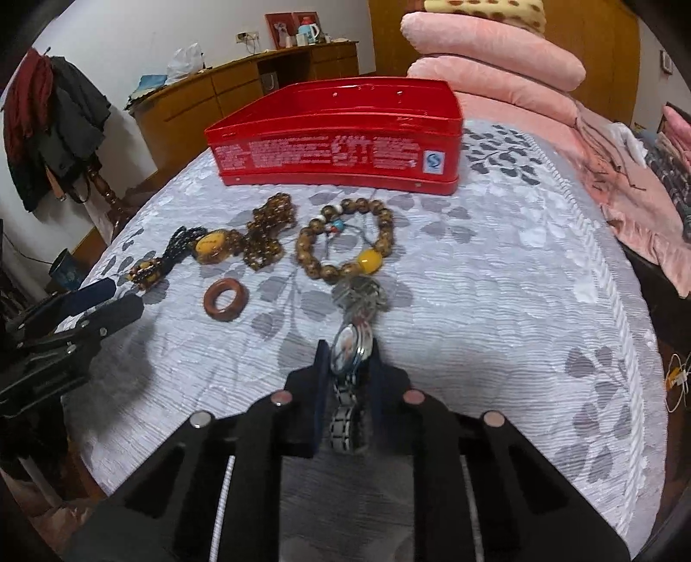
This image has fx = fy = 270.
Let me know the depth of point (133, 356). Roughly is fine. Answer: 5 inches
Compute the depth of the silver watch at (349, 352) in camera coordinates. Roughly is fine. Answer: 4 inches
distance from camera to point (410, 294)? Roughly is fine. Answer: 6 inches
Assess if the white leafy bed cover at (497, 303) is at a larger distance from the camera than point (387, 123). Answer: Nope
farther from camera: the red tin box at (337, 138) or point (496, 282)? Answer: The red tin box at (337, 138)
